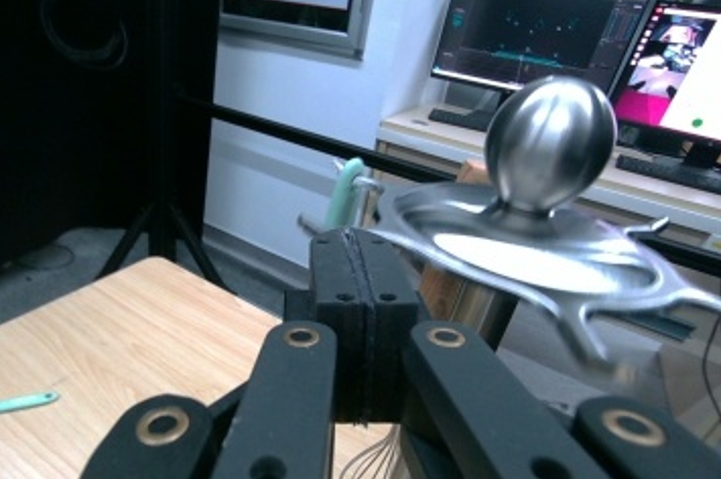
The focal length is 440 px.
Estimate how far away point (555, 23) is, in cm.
140.4
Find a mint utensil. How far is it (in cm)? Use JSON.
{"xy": [31, 400], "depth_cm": 49.8}
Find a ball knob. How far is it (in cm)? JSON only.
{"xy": [551, 130], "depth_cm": 11.2}
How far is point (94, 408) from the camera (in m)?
0.505
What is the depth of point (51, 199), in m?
1.497
